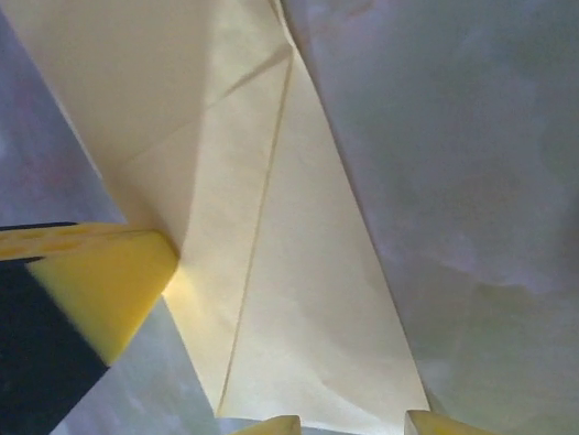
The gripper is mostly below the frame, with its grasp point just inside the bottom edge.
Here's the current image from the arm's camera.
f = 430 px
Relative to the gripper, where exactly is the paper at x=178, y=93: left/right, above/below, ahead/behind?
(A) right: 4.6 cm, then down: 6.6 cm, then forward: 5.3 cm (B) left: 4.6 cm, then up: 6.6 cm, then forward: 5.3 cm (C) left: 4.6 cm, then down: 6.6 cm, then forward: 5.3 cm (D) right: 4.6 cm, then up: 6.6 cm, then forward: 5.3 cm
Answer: (B)
